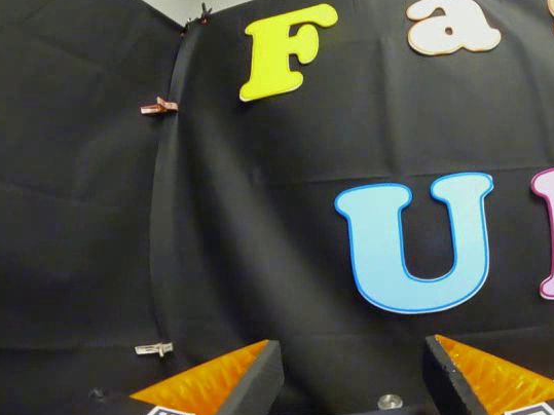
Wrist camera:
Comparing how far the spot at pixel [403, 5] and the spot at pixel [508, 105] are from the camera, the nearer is the spot at pixel [508, 105].
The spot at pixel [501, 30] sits 0.547 m from the camera.
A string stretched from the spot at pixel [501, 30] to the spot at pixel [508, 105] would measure 0.255 m.
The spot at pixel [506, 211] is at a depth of 0.514 m.
